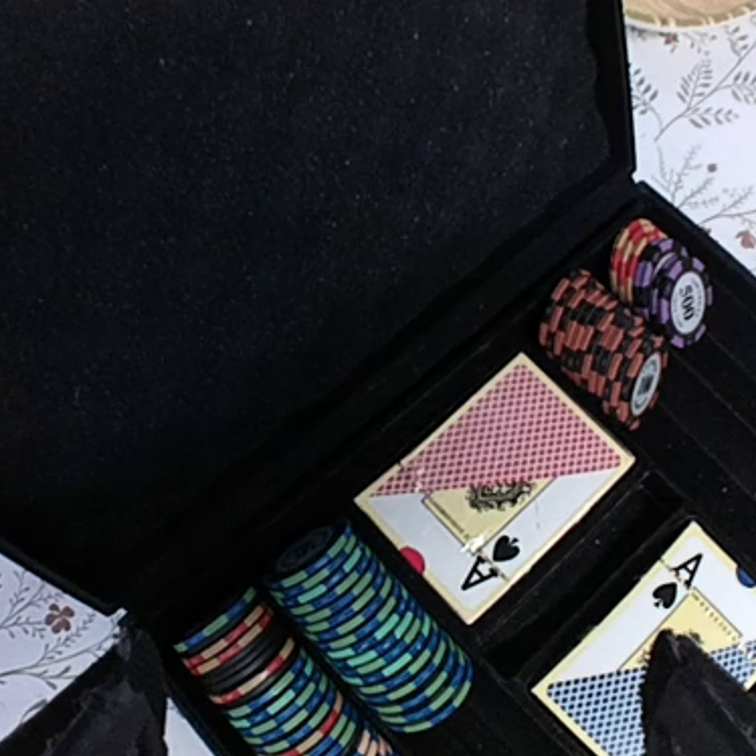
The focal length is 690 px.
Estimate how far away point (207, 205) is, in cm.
18.8
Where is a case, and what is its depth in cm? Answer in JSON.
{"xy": [168, 199], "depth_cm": 18.0}
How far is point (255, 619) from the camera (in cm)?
22.7
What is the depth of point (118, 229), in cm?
17.4
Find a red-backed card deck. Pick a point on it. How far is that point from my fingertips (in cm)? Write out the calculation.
Where the fingertips would meet: pixel (404, 678), depth ≈ 9.4 cm
Red-backed card deck: pixel (518, 465), depth ≈ 25.7 cm
Ahead = object depth - fingertip depth = 25.7 - 9.4 = 16.3 cm
Right of the fingertips ≈ 4.4 cm
Down from the fingertips ≈ 0.0 cm
Distance = √(ahead² + right² + down²) = √(16.3² + 4.4² + 0.0²) = 16.9 cm
